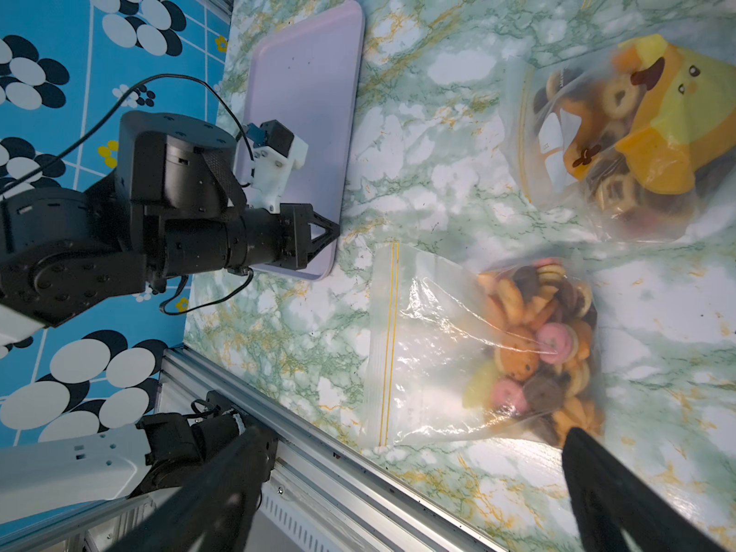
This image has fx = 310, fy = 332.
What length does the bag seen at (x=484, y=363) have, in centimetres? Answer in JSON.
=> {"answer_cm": 23.4}
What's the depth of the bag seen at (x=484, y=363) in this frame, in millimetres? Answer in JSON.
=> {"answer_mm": 303}
